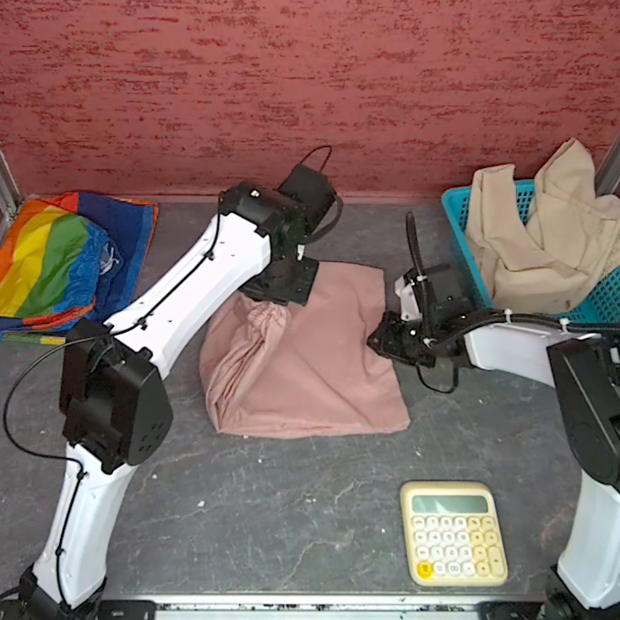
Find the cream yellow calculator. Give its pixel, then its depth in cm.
(452, 530), 81.6 cm
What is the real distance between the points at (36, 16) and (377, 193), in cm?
71.5
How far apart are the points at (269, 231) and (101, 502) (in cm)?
31.3
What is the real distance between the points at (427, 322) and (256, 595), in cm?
41.8
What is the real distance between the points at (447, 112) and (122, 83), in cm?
58.6
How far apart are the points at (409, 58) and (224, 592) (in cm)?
85.7
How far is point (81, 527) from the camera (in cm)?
60.2
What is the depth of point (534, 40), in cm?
100.9
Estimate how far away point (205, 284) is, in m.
0.58
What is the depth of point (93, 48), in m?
1.02
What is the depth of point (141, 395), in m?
0.52
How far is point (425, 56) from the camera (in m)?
1.03
